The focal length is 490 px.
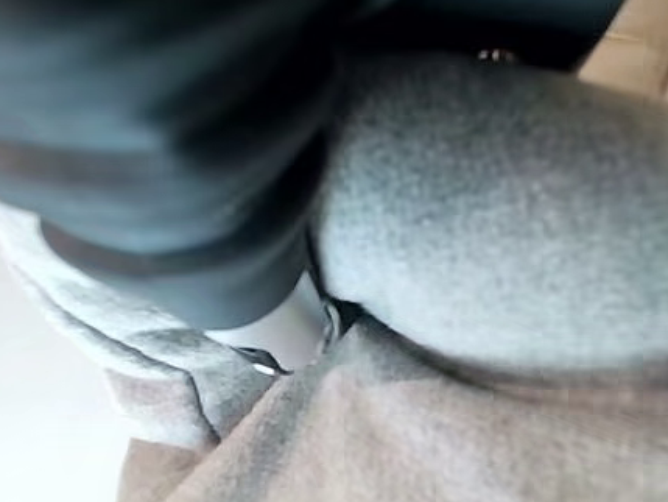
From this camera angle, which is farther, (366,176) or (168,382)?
(168,382)

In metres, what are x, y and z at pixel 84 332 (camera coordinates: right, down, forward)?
(-0.055, 0.018, 0.106)

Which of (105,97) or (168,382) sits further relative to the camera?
(168,382)

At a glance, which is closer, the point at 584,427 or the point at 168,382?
the point at 584,427

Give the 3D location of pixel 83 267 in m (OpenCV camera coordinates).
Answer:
(-0.041, 0.003, 0.081)

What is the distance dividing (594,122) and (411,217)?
28mm

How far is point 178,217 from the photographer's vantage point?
0.07 m

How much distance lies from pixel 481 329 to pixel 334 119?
0.04 meters

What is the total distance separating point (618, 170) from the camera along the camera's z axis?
0.234ft

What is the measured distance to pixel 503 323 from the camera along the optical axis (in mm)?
83

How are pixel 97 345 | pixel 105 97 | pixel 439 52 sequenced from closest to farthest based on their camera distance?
pixel 105 97
pixel 439 52
pixel 97 345

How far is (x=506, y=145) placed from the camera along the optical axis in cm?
7.4

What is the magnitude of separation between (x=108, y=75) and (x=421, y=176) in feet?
0.15

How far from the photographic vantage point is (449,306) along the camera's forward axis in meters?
0.08

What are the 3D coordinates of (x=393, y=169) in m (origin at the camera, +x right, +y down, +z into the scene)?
(0.009, -0.012, 0.079)

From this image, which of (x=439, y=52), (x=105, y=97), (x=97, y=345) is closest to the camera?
(x=105, y=97)

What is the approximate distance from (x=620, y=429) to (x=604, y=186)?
42 mm

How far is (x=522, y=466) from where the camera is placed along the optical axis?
83 millimetres

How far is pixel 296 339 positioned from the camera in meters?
0.10

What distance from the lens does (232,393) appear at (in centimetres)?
11.3

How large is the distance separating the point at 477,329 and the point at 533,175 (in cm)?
2.7

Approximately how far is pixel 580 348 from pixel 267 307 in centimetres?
5.4

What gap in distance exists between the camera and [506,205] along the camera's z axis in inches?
2.92
